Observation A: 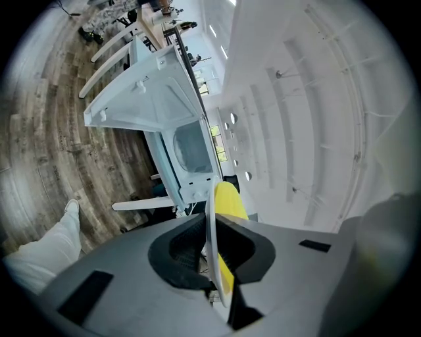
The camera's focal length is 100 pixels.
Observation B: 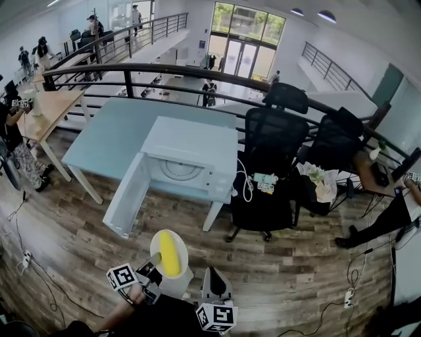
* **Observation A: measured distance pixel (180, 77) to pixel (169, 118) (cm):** 23.5
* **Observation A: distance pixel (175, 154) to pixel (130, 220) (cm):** 93.7
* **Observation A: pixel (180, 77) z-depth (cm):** 13.9
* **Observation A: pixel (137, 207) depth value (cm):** 59.9
